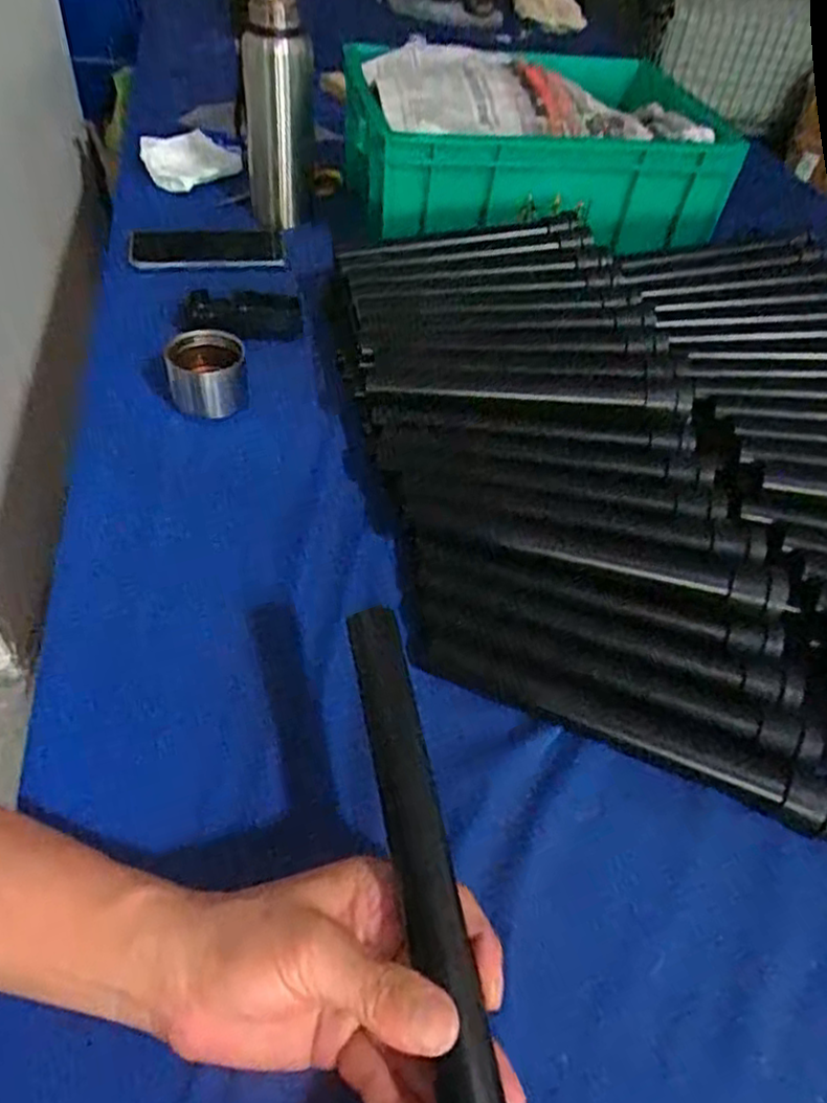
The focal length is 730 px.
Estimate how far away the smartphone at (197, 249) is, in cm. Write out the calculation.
Edge pixels: (127, 250), (284, 250)
Real span across the view ≈ 16.9 cm
Apparent span = 284 - 127 = 157 px
Distance = focal length × real span / apparent span = 730 × 16.9 / 157 = 78.6 cm
